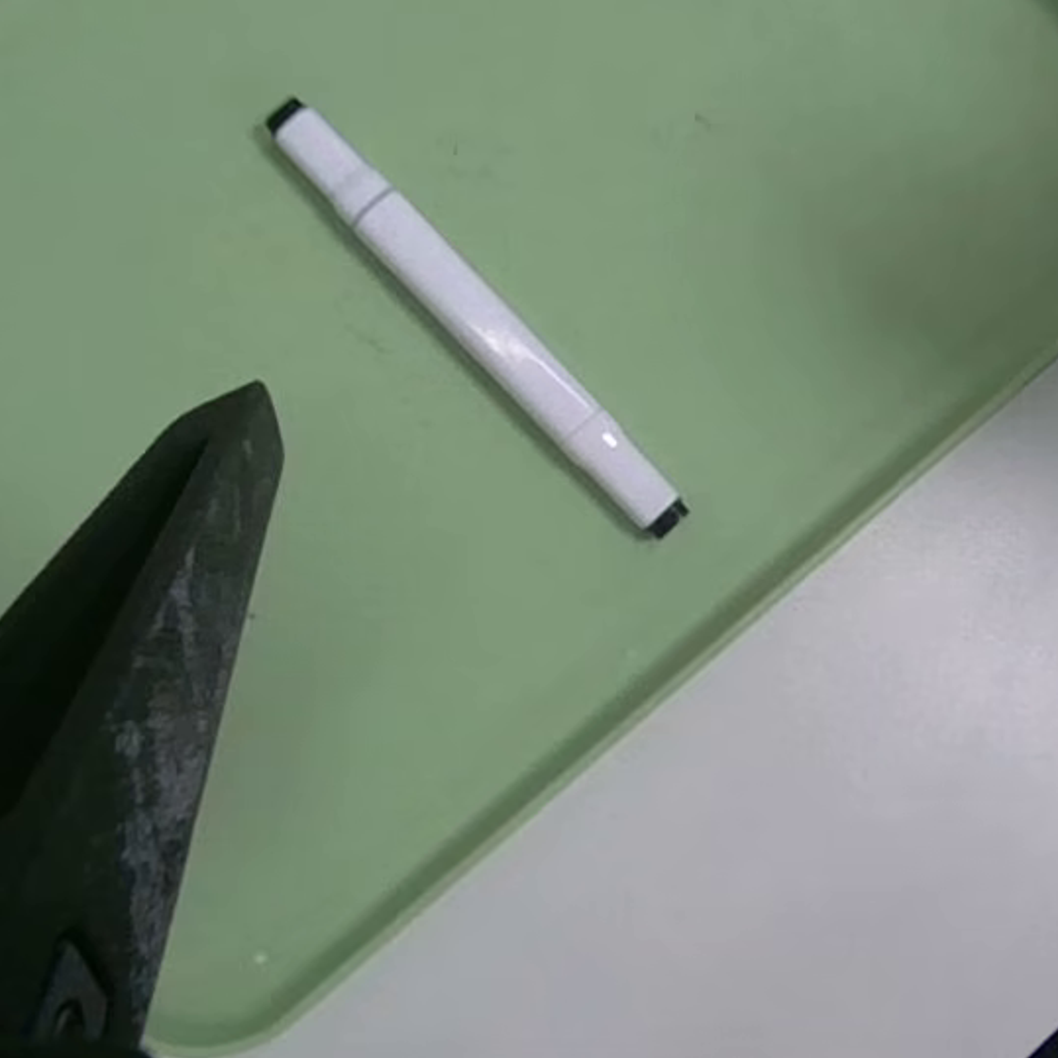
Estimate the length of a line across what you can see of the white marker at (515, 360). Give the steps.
True size ≈ 15.1 cm
Edge pixels: (281, 108), (673, 529)
Apparent size = √((673 - 281)² + (529 - 108)²) = 575 px
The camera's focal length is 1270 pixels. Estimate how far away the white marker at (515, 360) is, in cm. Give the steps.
Distance = focal length × true size / apparent size = 1270 × 15.1 / 575 = 33.4 cm
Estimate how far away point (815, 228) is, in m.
0.36
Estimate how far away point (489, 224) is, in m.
0.35
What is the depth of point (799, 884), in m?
0.34
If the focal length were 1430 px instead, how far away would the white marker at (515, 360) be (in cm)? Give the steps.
Distance = focal length × true size / apparent size = 1430 × 15.1 / 575 = 37.6 cm
